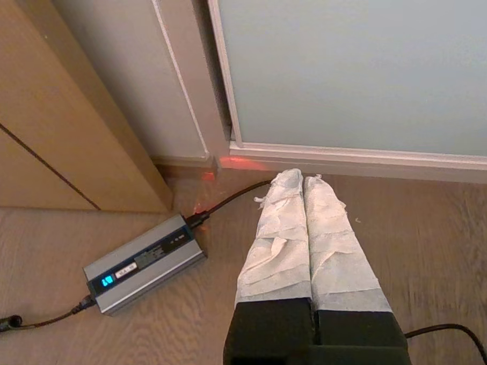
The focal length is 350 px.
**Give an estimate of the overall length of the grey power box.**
Approx. 213 mm.

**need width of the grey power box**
Approx. 102 mm.

